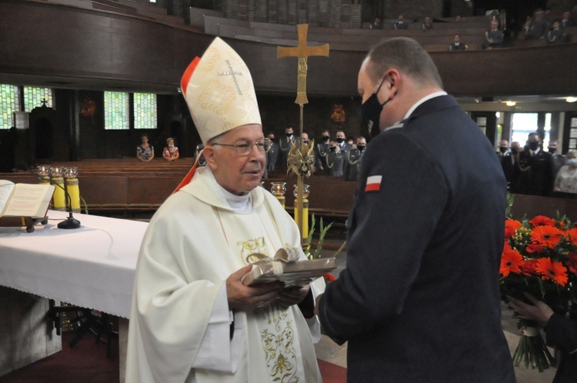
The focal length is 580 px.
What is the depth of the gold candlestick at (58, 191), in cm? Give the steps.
Endpoints: (56, 166), (60, 210)
Actual size ≈ 33.7 cm
Apparent size = √((60 − 56)² + (210 − 166)²) = 44 px
Depth = focal length × actual size / apparent size = 580 × 33.7 / 44 = 444.2 cm
